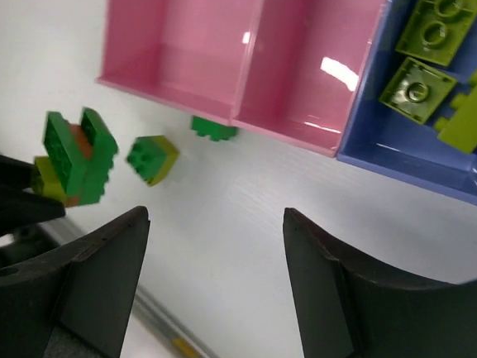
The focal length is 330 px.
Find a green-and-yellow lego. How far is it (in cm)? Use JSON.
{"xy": [152, 158], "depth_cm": 32.2}
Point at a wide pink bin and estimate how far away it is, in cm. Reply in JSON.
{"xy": [178, 83], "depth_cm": 33.4}
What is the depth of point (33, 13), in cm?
46.1
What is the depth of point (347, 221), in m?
0.262
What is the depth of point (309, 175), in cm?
27.4
